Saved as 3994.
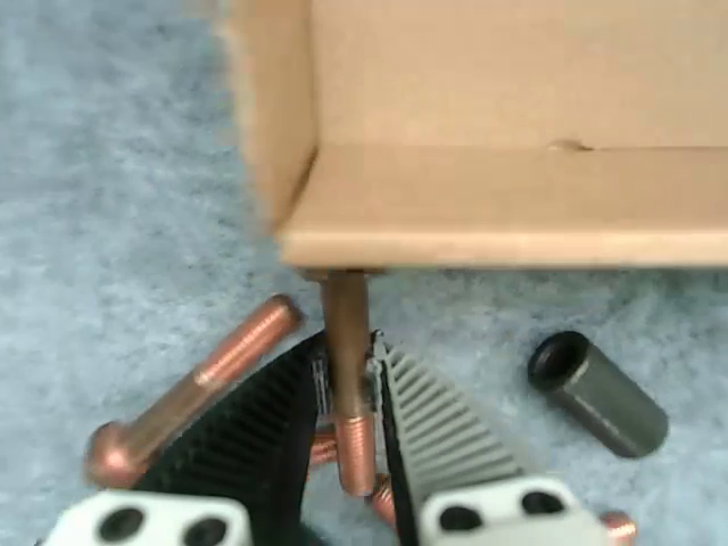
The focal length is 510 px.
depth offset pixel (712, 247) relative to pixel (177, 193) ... -0.052 m.
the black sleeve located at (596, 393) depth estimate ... 0.123 m.
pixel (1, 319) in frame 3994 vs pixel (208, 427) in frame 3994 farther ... Pixel (1, 319) in frame 3994.
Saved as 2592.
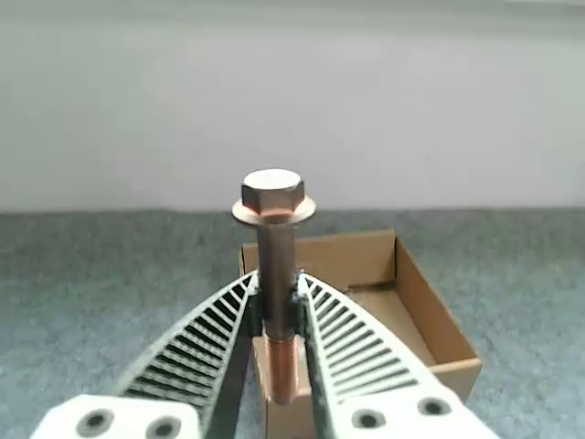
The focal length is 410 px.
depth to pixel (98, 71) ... 0.416 m.
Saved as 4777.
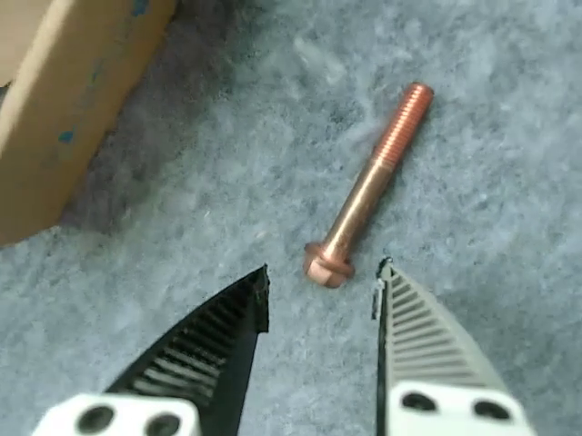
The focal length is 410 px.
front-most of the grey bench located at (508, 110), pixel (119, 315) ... The grey bench located at (508, 110).
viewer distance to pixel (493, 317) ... 0.156 m.
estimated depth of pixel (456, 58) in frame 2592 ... 0.439 m.
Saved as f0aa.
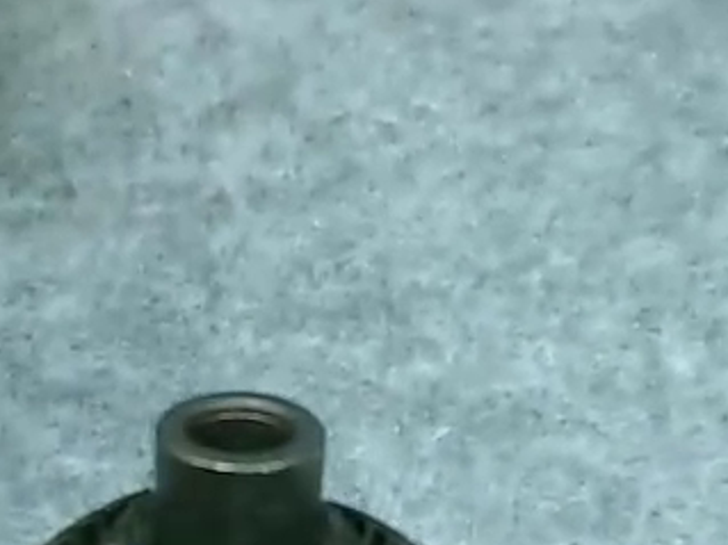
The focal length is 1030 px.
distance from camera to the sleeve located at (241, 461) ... 0.107 m.
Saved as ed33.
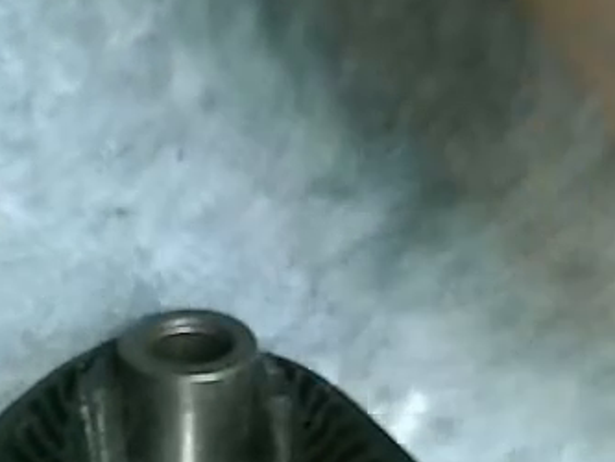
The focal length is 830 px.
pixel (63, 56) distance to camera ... 0.098 m.
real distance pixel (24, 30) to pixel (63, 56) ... 0.005 m.
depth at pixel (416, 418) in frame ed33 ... 0.125 m.
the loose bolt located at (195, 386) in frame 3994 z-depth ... 0.134 m.
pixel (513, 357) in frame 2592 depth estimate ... 0.353 m.
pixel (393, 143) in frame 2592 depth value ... 0.487 m.
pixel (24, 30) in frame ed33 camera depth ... 0.096 m.
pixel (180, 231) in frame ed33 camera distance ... 0.109 m.
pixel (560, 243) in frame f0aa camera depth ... 0.158 m.
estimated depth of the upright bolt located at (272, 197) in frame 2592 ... 0.100 m.
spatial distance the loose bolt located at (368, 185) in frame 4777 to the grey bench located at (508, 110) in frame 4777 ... 0.052 m.
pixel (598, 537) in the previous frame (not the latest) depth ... 0.154 m.
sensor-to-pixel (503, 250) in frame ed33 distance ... 0.113 m.
